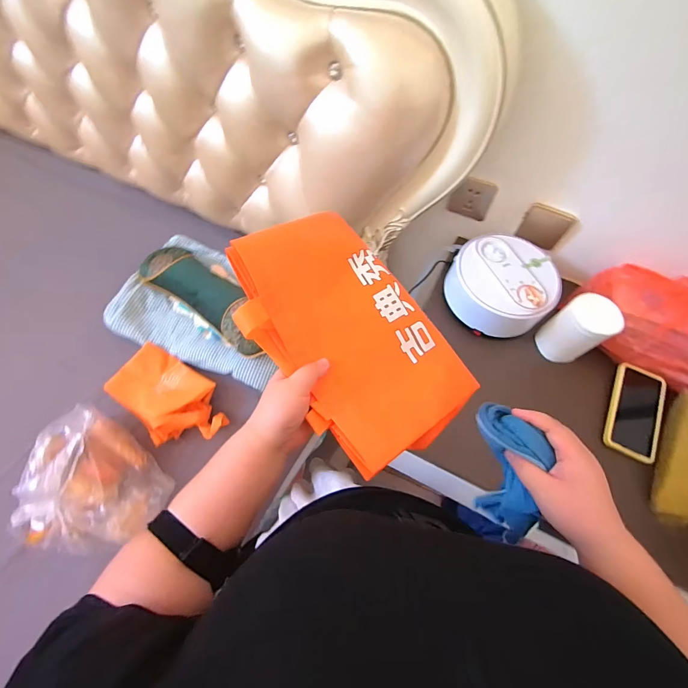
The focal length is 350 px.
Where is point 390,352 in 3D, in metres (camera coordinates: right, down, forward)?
(0.054, 0.009, 0.397)

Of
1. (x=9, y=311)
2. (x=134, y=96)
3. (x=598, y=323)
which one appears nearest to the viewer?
(x=598, y=323)

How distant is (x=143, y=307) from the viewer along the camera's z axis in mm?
891

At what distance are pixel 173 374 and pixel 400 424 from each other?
0.65 m

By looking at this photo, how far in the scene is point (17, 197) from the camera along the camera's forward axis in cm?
109.4

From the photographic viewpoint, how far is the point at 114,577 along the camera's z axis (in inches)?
11.07

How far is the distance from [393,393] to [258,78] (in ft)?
1.91

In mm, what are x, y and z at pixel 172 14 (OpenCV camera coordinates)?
(-277, -533, 559)

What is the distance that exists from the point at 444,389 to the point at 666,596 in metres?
0.24

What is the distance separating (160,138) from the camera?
77.9 centimetres

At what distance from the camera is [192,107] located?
0.71 m

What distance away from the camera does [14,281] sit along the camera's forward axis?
105.5 cm

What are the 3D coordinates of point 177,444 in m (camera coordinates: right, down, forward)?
(-0.385, 0.231, 0.796)

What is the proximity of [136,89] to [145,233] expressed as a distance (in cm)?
65.6

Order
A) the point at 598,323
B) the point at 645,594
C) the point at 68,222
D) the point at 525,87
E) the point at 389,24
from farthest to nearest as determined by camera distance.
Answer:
the point at 68,222
the point at 525,87
the point at 598,323
the point at 389,24
the point at 645,594

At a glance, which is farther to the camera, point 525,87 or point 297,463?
point 297,463

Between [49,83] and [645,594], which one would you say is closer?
[645,594]

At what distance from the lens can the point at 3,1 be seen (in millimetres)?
708

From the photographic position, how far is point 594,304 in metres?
0.59

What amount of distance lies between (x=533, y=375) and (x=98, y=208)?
1.46 metres

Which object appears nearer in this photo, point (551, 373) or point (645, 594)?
point (645, 594)

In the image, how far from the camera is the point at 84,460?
615 millimetres

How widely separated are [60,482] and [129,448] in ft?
0.45
